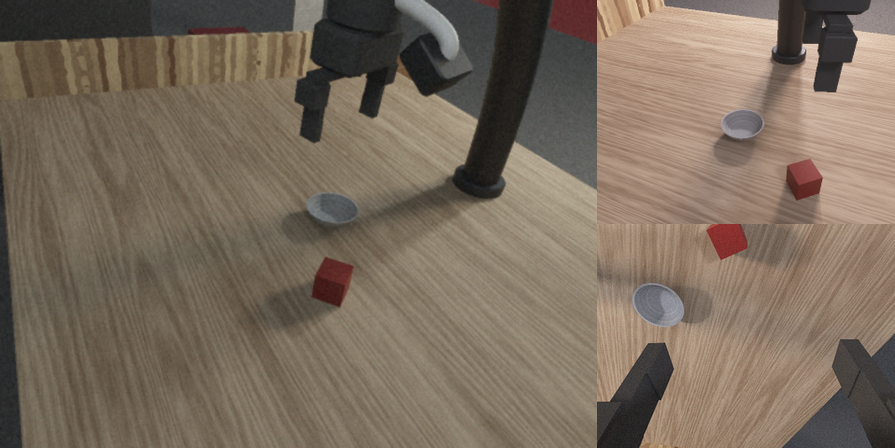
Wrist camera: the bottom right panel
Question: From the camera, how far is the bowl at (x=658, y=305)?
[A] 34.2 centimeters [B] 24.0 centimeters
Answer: [A] 34.2 centimeters

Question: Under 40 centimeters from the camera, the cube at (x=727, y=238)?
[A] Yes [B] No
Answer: [A] Yes

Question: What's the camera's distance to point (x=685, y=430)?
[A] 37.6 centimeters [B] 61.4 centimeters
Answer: [B] 61.4 centimeters

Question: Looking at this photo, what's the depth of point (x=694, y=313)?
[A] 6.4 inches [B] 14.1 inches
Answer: [B] 14.1 inches

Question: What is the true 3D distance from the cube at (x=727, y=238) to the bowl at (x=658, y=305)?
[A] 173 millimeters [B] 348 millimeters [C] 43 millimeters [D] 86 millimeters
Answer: [A] 173 millimeters

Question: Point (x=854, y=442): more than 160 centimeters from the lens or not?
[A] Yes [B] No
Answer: [A] Yes

